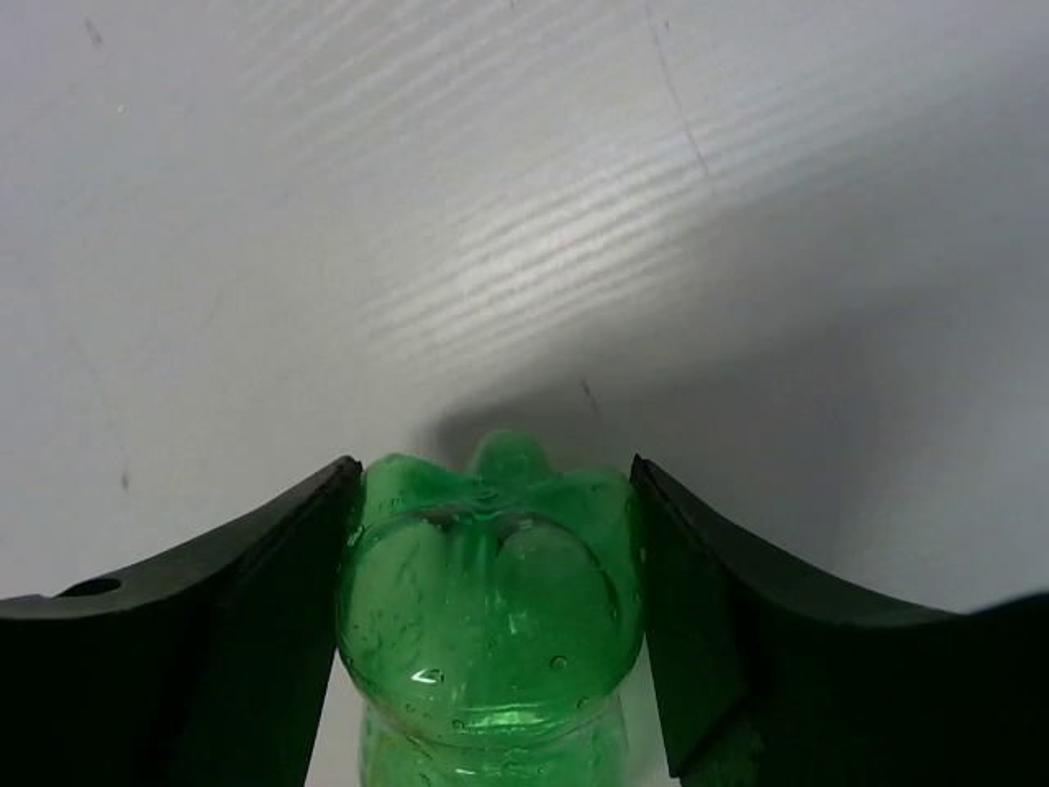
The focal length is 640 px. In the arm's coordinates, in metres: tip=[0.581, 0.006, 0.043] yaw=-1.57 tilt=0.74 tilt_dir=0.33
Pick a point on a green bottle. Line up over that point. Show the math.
Green bottle: pixel (489, 622)
Where the gripper would land: (497, 474)
Offset right in the picture ≈ 0.013 m
Offset up in the picture ≈ -0.012 m
Picture right, in the arm's axes = (cos(yaw), sin(yaw)) = (cos(-1.57), sin(-1.57)) = (0.001, -1.000)
Picture up, in the arm's axes = (-sin(yaw), cos(yaw)) = (1.000, 0.001)
Move = offset right · picture right + offset up · picture up = 0.013 · (0.001, -1.000) + (-0.012) · (1.000, 0.001) = (-0.012, -0.013) m
Target = tip + move = (0.581, 0.006) + (-0.012, -0.013) = (0.569, -0.007) m
Distance to move = √((-0.012)² + (-0.013)²) = 0.018 m
Lined up to begin with (within 0.02 m)? 0.018 < 0.02, so yes
